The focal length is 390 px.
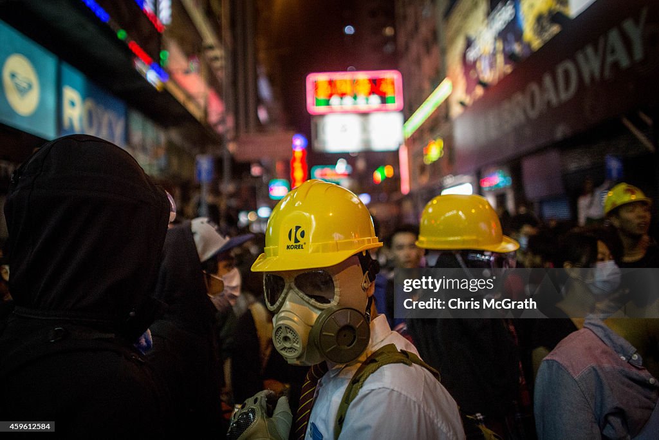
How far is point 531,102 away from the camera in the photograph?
953cm

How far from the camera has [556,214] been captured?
366 inches

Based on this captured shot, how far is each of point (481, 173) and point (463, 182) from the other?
1.93 meters

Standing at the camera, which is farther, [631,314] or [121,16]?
[121,16]

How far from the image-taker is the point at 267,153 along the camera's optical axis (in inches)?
691

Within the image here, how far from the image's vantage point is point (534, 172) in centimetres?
1013

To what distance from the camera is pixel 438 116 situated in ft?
64.5

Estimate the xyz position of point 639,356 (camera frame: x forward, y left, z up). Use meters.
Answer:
(2.17, -1.72, -0.76)

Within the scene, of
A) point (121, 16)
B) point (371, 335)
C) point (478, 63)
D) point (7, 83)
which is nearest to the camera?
point (371, 335)

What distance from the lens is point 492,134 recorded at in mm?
12117

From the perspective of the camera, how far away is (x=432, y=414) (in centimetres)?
134

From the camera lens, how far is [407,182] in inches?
1049

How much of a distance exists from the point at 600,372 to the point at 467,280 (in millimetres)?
1009

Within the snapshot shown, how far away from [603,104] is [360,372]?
298 inches

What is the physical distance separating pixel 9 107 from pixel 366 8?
40158mm

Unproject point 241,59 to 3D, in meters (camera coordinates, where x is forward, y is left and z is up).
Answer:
(25.91, 5.82, 10.61)

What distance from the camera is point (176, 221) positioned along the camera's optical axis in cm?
465

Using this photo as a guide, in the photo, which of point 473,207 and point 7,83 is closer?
point 473,207

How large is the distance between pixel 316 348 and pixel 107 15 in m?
7.69

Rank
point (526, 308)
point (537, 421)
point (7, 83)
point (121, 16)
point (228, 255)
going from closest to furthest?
point (537, 421) → point (526, 308) → point (228, 255) → point (7, 83) → point (121, 16)

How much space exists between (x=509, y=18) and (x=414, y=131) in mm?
13652

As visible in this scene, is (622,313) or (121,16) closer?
(622,313)

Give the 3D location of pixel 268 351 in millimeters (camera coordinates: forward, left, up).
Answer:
(3236, 503, -1086)
